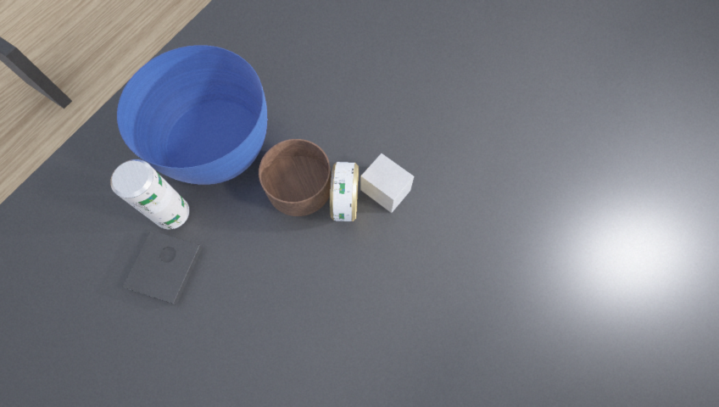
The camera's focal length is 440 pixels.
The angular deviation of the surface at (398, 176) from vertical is 90 deg.
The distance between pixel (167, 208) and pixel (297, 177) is 7.6 inches.
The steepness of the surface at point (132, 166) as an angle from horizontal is 0 deg.
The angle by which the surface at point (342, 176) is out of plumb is 84 deg.
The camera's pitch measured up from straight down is 21 deg.
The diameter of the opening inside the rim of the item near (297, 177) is 3.9 inches.
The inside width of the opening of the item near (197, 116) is 7.9 inches.
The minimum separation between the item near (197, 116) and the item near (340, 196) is 4.4 inches.
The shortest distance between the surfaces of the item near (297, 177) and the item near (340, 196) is 0.2 inches.
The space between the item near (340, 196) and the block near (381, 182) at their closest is 0.2 inches.
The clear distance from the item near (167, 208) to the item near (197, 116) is 0.2 inches.
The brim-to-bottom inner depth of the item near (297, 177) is 2.0 inches.
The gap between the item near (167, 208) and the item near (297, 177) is 4.7 inches.
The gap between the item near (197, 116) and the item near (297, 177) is 0.5 inches.
